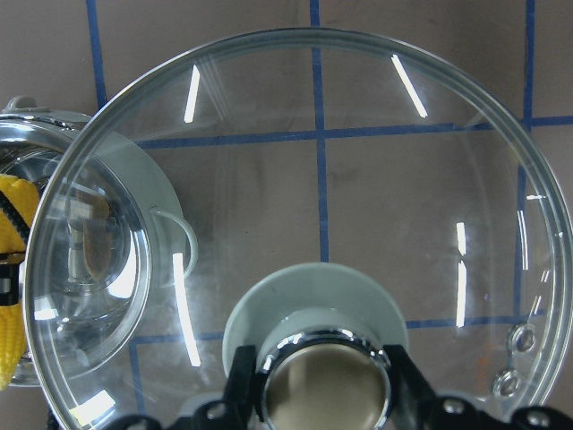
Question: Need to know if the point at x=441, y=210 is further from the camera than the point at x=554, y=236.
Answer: yes

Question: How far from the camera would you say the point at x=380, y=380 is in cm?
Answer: 12.6 centimeters

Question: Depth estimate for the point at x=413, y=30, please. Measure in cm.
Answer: 44.9 centimeters

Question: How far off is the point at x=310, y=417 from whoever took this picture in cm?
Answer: 12.5 centimeters

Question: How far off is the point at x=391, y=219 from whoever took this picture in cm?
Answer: 48.5 centimeters

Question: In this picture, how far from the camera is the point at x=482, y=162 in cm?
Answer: 46.5 centimeters

